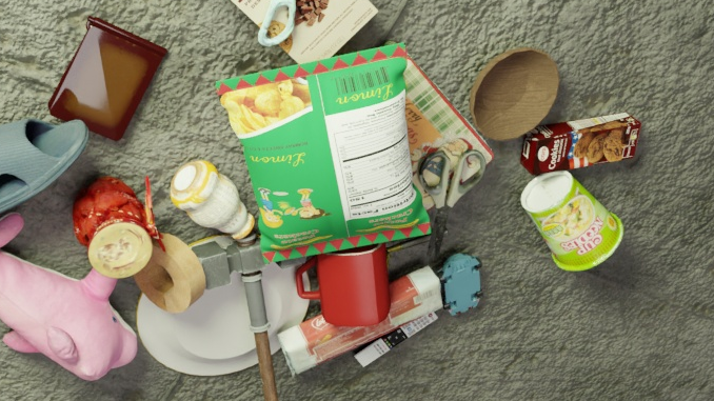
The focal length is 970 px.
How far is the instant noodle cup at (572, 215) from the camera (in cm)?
123.8
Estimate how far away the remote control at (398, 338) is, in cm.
133.4
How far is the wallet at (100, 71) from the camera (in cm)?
102.3
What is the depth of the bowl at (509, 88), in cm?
114.1
